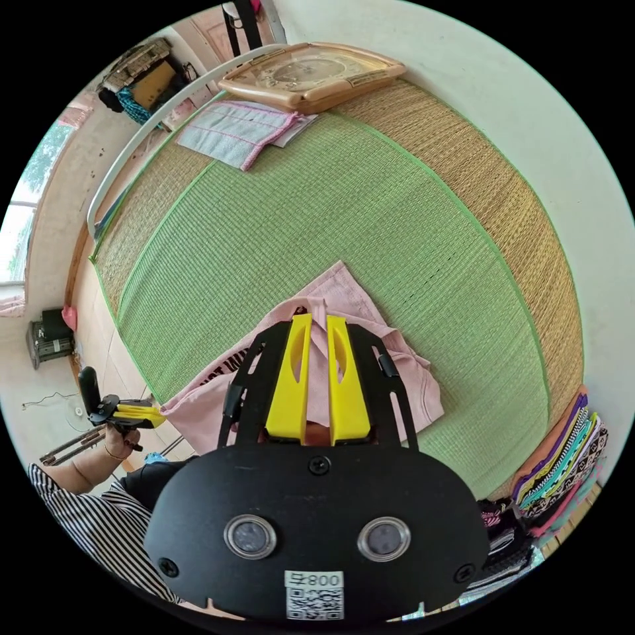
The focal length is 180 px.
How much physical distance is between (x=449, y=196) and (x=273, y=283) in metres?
0.318

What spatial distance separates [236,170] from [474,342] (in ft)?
1.637

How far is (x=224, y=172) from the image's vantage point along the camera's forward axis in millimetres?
244

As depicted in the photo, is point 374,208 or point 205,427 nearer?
point 374,208

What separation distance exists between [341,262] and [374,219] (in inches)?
3.18

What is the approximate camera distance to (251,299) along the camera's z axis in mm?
265

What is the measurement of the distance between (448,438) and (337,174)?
50.3cm

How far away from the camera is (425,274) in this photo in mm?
235

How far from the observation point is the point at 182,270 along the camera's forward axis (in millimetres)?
271

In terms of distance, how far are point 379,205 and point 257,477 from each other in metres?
0.305

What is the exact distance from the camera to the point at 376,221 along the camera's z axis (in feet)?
0.764

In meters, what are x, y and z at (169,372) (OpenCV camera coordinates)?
(-0.303, 0.100, 0.295)

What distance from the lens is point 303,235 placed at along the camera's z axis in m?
0.247

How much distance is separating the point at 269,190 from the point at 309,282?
166 mm

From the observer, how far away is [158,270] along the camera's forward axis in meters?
0.275

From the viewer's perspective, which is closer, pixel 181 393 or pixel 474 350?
pixel 474 350

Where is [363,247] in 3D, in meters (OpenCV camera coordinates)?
(0.061, -0.106, 0.240)

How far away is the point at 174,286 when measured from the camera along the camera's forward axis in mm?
276

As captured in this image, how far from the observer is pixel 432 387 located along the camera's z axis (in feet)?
0.770

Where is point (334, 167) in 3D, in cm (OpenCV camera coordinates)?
(2.3, -24.2, 22.9)
